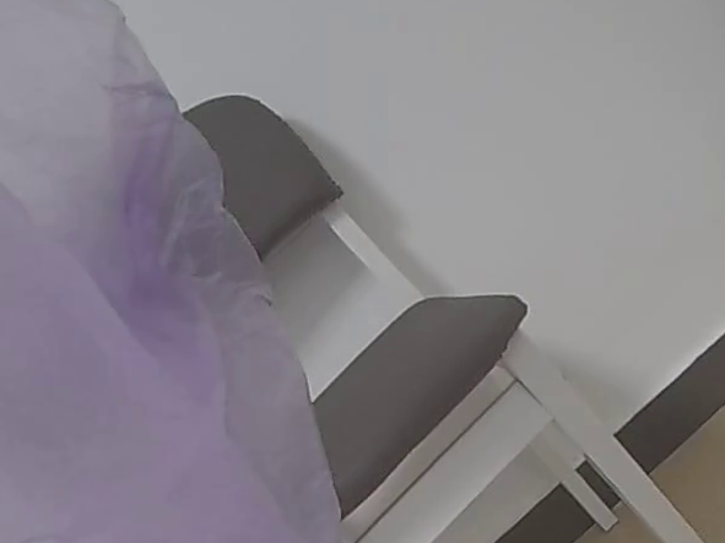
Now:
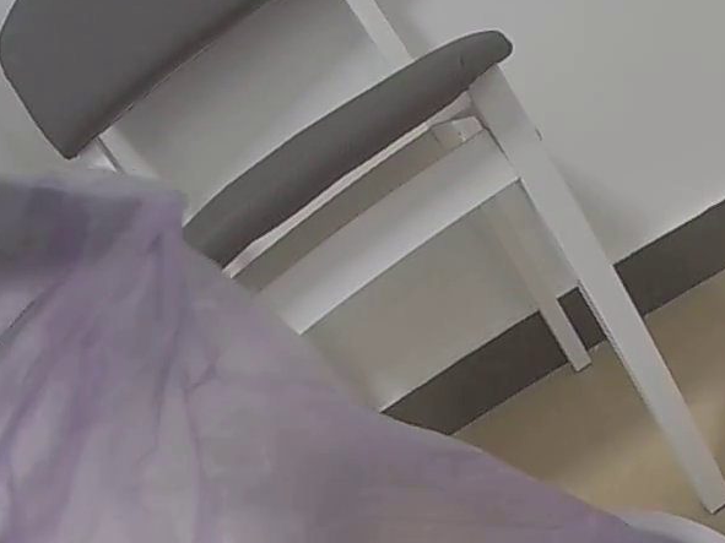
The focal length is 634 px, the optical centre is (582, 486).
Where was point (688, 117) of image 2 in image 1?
[661, 283]
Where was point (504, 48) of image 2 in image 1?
[519, 309]
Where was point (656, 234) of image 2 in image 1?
[652, 394]
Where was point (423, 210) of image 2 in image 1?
[476, 460]
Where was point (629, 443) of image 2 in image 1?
out of view
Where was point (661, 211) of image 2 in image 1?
[653, 371]
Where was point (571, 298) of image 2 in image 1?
[586, 468]
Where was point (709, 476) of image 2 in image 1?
out of view
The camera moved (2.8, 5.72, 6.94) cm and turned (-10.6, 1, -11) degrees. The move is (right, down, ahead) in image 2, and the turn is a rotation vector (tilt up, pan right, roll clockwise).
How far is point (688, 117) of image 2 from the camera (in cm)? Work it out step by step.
In image 1: (661, 283)
Lens distortion: too large to triangulate
Depth ≈ 75.2 cm
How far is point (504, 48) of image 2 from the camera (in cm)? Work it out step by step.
In image 1: (519, 309)
Lens distortion: too large to triangulate
Depth ≈ 33.3 cm
